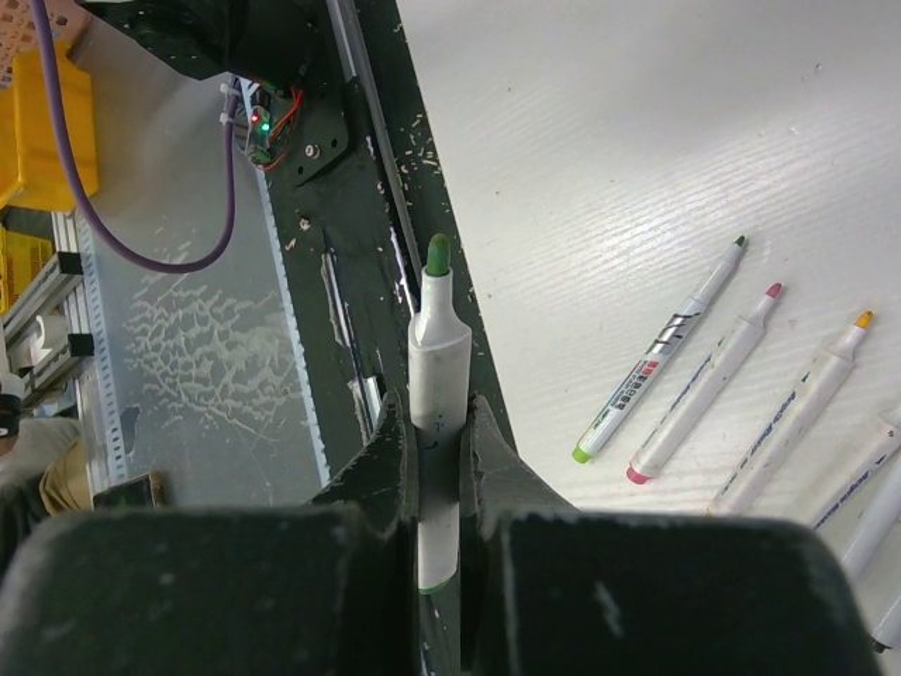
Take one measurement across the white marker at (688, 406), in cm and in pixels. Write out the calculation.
True size: about 11.0 cm
Opposite edges: (633, 480), (780, 286)
Apparent size = sqrt((780 - 633)^2 + (480 - 286)^2) = 243 px
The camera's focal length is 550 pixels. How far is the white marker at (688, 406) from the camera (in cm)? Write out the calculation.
Depth = focal length * true size / apparent size = 550 * 11.0 / 243 = 24.9 cm
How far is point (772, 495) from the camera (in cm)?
23.6
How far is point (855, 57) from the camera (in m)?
0.217
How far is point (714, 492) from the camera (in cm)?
25.1
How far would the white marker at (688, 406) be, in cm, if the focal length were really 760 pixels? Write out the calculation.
Depth = focal length * true size / apparent size = 760 * 11.0 / 243 = 34.4 cm
